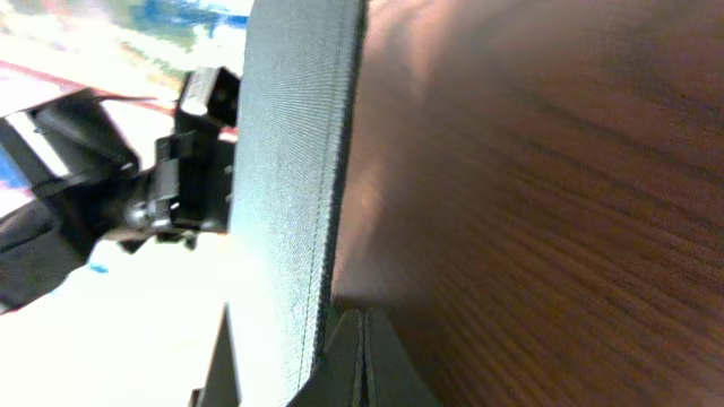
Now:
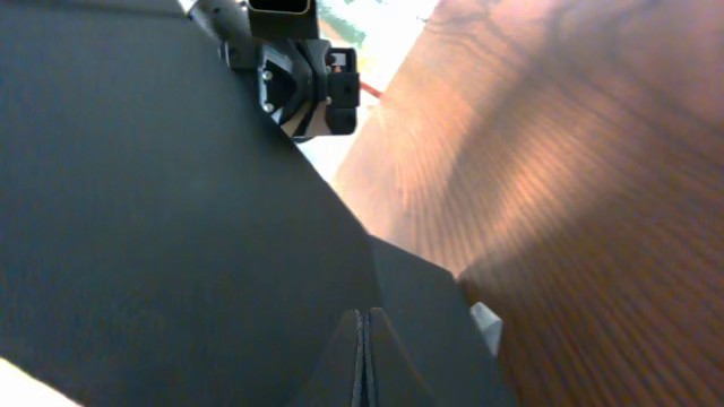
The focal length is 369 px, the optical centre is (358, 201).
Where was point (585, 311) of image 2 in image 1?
[420, 291]
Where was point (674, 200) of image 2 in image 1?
[455, 175]
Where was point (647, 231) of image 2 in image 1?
[444, 206]
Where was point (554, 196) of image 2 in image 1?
[382, 195]
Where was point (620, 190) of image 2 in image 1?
[422, 176]
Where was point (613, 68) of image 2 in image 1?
[400, 74]
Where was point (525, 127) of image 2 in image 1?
[353, 138]
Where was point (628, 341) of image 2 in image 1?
[450, 307]
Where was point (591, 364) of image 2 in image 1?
[432, 338]
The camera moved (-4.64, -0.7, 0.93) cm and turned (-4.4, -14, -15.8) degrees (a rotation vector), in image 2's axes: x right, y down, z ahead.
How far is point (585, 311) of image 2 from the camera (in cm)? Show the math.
Match in image 1: (420, 291)
Lens distortion: small
Corrected for the turn = (420, 291) rotated by (4.4, 14, 15.8) degrees = (490, 293)
Shift in x = 490 − 585 = -95 px
Pixels from centre = 490 − 358 = 132 px
Depth = (focal length × move right − pixels from centre × move ahead) ÷ shift = (369 × (-4.64) − 132 × 0.93) ÷ (-95) = (-1712.16 − 122.76) ÷ (-95) = -1834.92 ÷ (-95) = 19.3 cm
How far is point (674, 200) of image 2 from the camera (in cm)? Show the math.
Match in image 1: (455, 175)
Lens distortion: small
Corrected for the turn = (455, 175) rotated by (4.4, 14, 15.8) degrees = (568, 186)
Shift in x = 568 − 674 = -106 px
Pixels from centre = 568 − 358 = 210 px
Depth = (focal length × move right − pixels from centre × move ahead) ÷ shift = (369 × (-4.64) − 210 × 0.93) ÷ (-106) = (-1712.16 − 195.3) ÷ (-106) = -1907.46 ÷ (-106) = 18.0 cm
